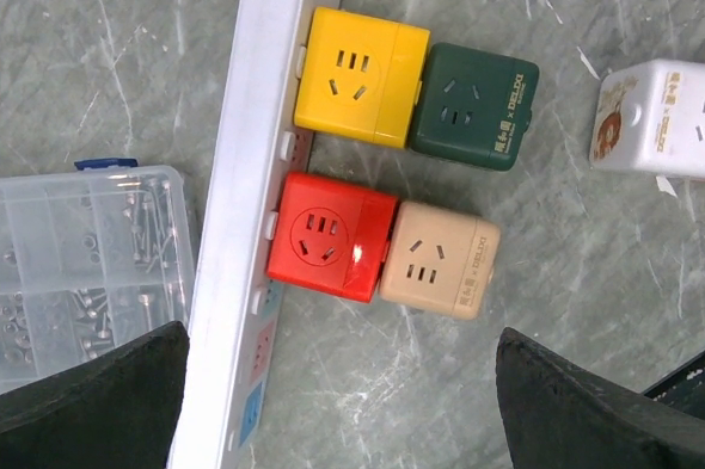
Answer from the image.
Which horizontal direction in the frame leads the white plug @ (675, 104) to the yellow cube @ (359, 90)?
Left.

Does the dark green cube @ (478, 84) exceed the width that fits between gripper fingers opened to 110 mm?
No.

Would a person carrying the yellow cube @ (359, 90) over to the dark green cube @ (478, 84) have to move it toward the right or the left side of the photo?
Right.

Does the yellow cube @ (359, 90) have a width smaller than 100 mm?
Yes.

